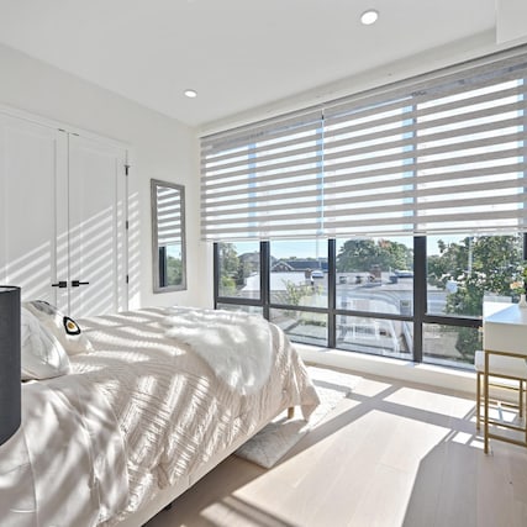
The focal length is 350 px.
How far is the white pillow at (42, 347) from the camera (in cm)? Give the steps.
Edge pixels: (24, 306), (24, 380)
Real size: about 28.1 cm
Size in pixels = 380 - 306 = 74 px
Distance from the camera = focal length * real size / size in pixels = 350 * 28.1 / 74 = 132.9 cm
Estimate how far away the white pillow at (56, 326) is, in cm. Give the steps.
Edge pixels: (37, 299), (86, 352)
Real size: about 34.7 cm
Size in pixels = sqrt((86 - 37)^2 + (352 - 299)^2) = 72 px
Distance from the camera = focal length * real size / size in pixels = 350 * 34.7 / 72 = 168.7 cm
